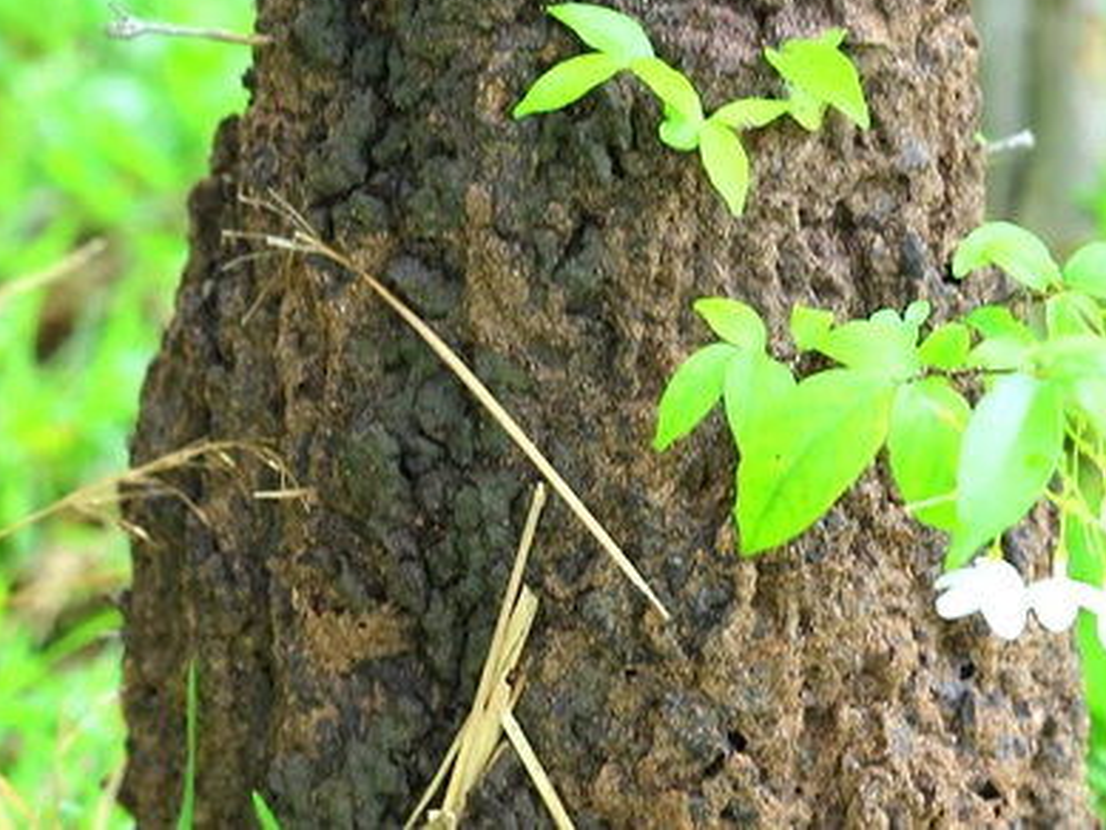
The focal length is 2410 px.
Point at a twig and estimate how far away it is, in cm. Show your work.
Location: (166, 29)
Edge pixels: (103, 27), (268, 41)
Apparent size = √((268 − 103)² + (41 − 27)²) = 166 px
Actual size ≈ 4.2 cm
Depth = focal length × actual size ÷ apparent size = 2410 × 4.2 ÷ 166 = 61.0 cm
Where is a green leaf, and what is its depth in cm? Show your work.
Location: (1005, 461)
Edge pixels: (959, 567), (1036, 379)
Apparent size = √((1036 − 959)² + (567 − 379)²) = 203 px
Actual size ≈ 4.2 cm
Depth = focal length × actual size ÷ apparent size = 2410 × 4.2 ÷ 203 = 49.9 cm
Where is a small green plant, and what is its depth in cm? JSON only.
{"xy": [953, 439], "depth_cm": 53.5}
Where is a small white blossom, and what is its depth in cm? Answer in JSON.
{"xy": [1087, 598], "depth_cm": 54.1}
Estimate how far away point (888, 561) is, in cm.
60.8
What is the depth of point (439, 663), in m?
0.622
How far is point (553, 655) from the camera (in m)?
0.605
